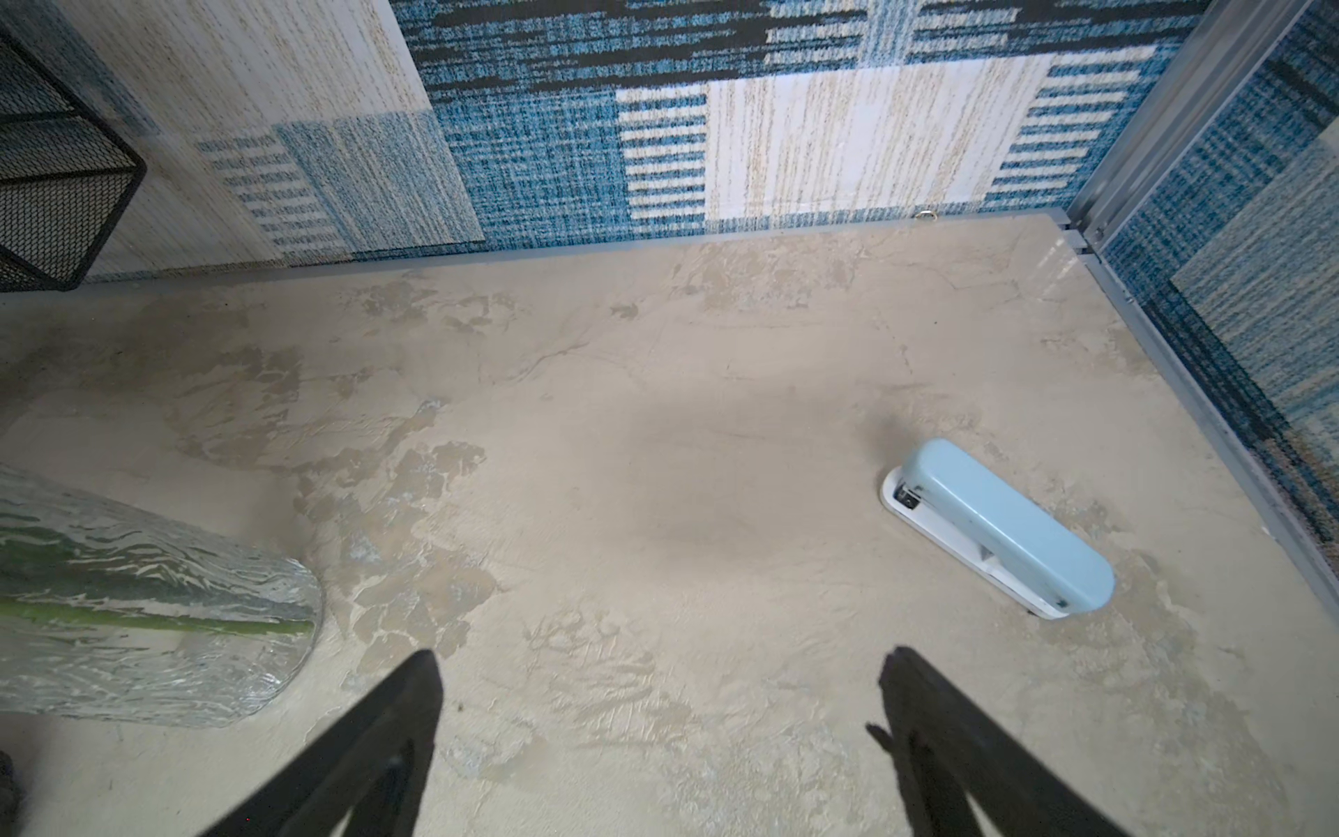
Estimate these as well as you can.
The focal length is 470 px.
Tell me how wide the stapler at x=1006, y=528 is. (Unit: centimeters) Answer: 4.7 cm
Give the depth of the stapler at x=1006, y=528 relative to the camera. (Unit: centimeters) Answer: 23.7 cm
